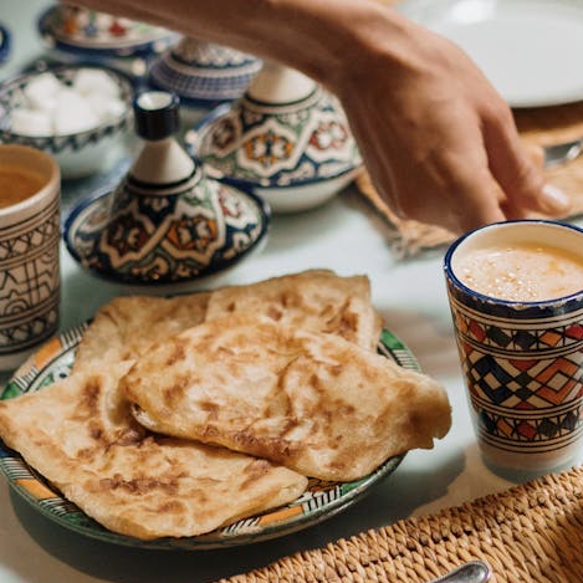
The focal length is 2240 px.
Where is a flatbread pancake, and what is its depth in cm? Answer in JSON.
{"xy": [287, 395], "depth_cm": 101.6}
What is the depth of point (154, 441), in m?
1.008
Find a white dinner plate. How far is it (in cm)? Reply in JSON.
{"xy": [547, 35], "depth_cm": 145.0}
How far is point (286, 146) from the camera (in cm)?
125.2
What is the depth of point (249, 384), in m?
1.031
